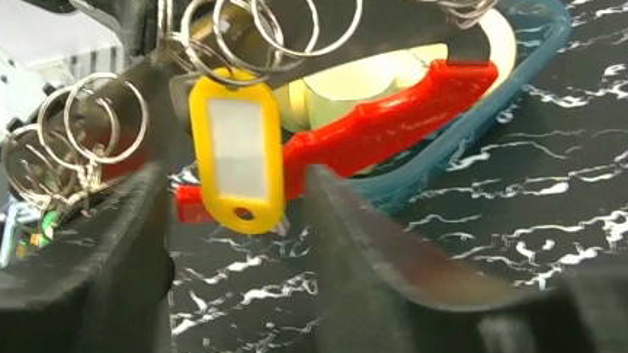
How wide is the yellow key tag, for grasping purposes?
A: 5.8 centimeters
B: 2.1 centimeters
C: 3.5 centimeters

B

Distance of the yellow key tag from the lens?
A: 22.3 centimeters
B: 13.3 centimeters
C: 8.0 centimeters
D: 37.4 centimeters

B

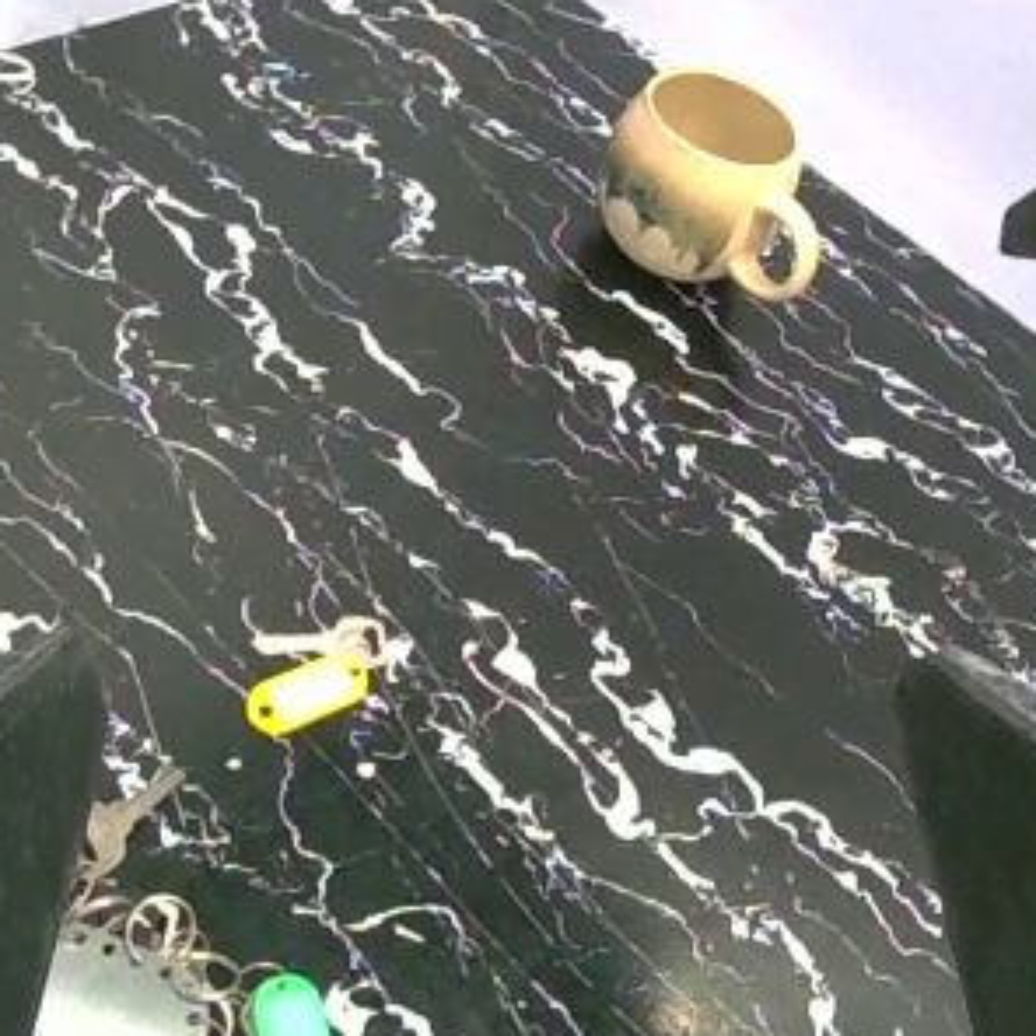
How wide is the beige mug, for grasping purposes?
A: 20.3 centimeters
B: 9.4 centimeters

B

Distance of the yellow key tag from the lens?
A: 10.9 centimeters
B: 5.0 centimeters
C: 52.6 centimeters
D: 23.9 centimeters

C

